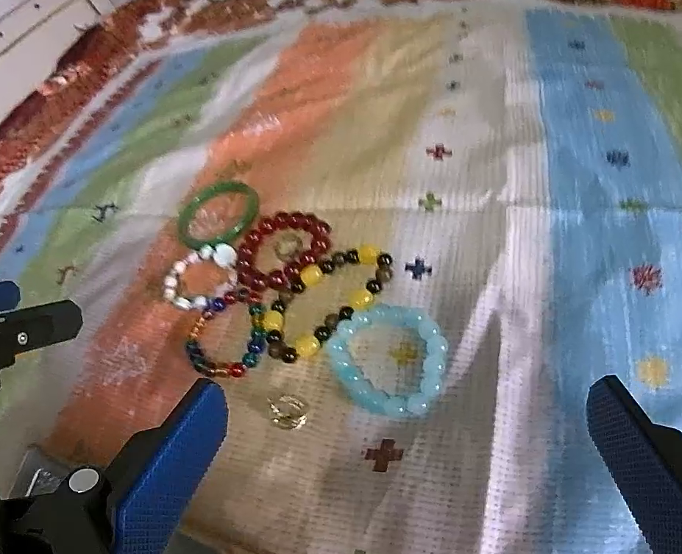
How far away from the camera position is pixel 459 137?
0.34m

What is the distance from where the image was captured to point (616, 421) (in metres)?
0.09

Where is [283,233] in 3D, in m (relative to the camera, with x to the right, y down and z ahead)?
(-0.042, -0.031, 0.330)

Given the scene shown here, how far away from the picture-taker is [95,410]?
27.0 centimetres

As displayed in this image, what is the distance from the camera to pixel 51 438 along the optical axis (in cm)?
26.1

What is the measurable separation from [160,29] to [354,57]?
606 millimetres

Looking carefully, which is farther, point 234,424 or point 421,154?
point 421,154

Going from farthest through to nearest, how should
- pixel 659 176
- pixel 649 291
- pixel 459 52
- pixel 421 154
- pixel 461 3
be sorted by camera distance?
pixel 461 3
pixel 459 52
pixel 421 154
pixel 659 176
pixel 649 291

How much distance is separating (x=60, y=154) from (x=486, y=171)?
617 millimetres

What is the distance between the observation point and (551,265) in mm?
249

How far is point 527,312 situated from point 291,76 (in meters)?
0.41

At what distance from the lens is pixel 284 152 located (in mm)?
400

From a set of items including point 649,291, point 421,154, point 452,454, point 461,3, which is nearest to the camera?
point 452,454

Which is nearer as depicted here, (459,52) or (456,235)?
(456,235)

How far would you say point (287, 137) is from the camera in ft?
1.36

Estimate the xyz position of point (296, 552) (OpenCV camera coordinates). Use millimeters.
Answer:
(-26, 132, 189)

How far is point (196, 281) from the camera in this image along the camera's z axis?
12.86 inches

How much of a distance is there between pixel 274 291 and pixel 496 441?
0.17m

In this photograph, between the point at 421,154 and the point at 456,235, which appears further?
the point at 421,154

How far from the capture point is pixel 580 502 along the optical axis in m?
0.17

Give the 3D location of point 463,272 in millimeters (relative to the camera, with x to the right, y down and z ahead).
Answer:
(73, -3, 264)

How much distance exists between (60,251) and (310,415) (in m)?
0.34

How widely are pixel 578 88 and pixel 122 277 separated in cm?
44.2
